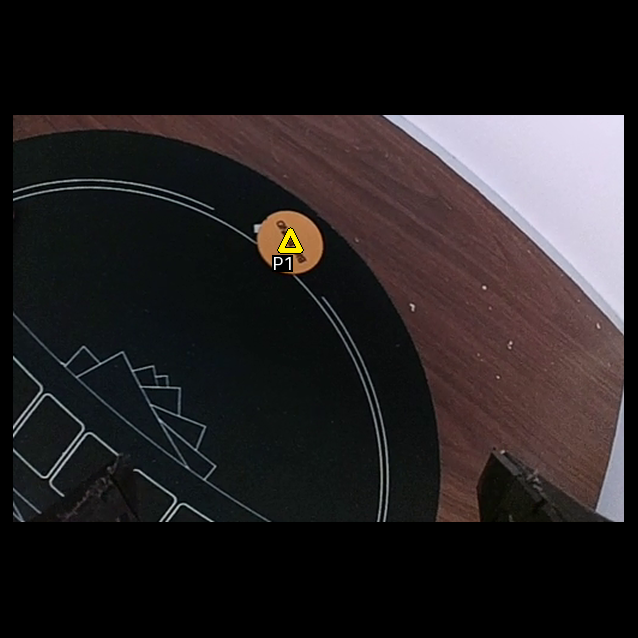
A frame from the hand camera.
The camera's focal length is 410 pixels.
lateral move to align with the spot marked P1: Left: 14 millimeters
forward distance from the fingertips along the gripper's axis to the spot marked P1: 214 millimeters
